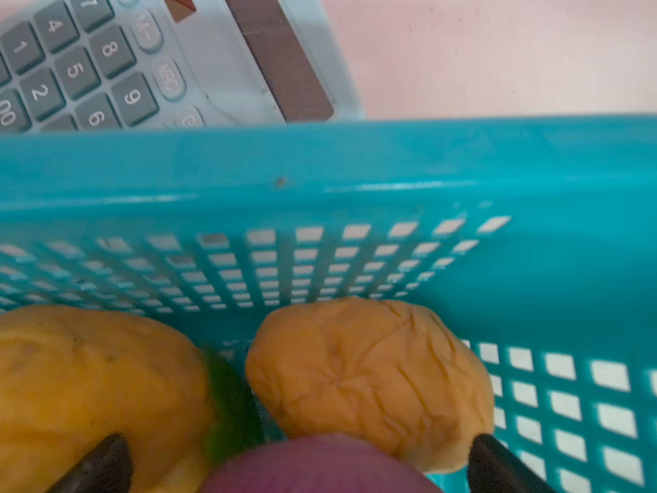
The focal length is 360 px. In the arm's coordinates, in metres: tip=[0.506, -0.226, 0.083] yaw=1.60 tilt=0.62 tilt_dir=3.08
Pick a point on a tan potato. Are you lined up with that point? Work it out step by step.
Tan potato: pixel (357, 366)
Where the gripper would land, going straight down: (295, 461)
Offset right in the image ≈ 0.019 m
Offset up in the image ≈ 0.021 m
Image right, in the arm's axes = (cos(yaw), sin(yaw)) = (cos(1.60), sin(1.60)) = (-0.029, 1.000)
Image up, in the arm's axes = (-sin(yaw), cos(yaw)) = (-1.000, -0.029)
Move = offset right × image right + offset up × image up = 0.019 × (-0.029, 1.000) + 0.021 × (-1.000, -0.029) = (-0.022, 0.018) m
Target = tip + move = (0.506, -0.226) + (-0.022, 0.018) = (0.484, -0.208) m
Distance to move = √((-0.022)² + 0.018²) = 0.028 m
Lined up (within 0.02 m)? 0.028 ≥ 0.02, so no
